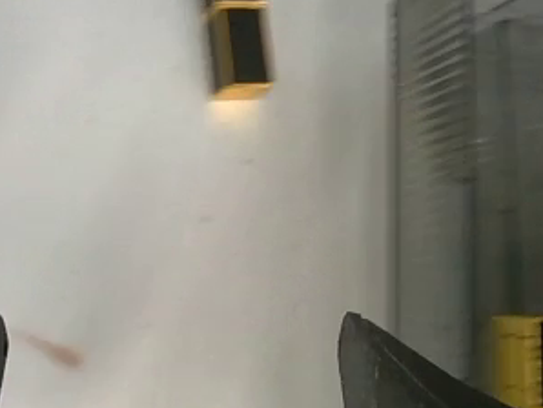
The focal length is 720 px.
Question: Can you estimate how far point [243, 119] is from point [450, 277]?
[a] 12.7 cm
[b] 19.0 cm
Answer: a

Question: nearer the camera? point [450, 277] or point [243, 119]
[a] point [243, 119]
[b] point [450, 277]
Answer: b

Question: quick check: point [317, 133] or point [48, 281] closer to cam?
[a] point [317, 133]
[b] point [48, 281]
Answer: b

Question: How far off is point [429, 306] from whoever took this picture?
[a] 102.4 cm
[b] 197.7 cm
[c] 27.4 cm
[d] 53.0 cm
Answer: c

